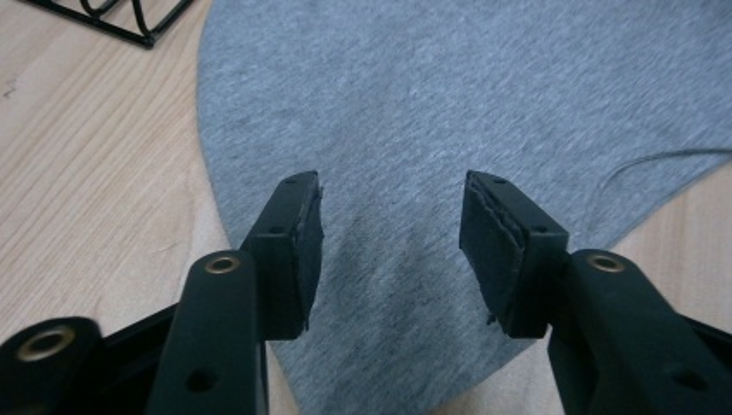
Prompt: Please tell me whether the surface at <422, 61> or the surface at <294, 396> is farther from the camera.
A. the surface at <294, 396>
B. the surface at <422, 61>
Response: B

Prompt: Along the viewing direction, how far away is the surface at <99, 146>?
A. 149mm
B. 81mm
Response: A

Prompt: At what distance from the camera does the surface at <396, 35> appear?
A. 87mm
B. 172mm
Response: B

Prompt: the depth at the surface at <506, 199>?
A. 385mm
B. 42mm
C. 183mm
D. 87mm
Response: D

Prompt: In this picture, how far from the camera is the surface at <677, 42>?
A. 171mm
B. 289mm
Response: A

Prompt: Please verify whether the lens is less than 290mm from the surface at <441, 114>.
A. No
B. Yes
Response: B

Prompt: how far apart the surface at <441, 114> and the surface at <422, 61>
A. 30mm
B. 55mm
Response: A

